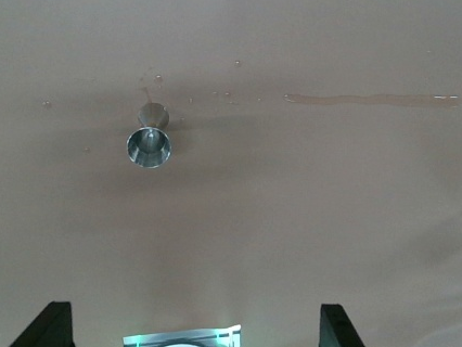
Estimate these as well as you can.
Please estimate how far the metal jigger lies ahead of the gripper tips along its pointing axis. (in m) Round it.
0.32 m

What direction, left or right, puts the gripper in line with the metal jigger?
left

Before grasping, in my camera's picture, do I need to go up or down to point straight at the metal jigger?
up

